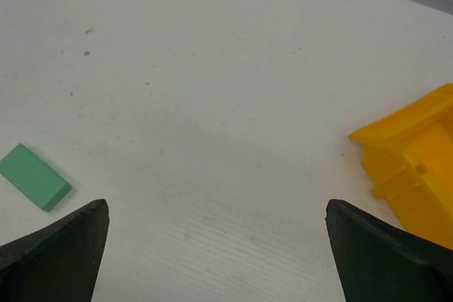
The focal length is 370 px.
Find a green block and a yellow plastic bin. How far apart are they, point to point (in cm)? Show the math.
Green block: pixel (22, 167), depth ≈ 30.6 cm
Yellow plastic bin: pixel (439, 158), depth ≈ 35.5 cm
Gap across the image ≈ 37.8 cm
Depth gap = 35.5 - 30.6 = 4.9 cm
Total distance = √(gap across the image² + depth gap²) = √(37.8² + 4.9²) = 38.1 cm
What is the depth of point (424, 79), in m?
0.375
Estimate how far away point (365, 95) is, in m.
0.365
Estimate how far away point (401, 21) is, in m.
0.396
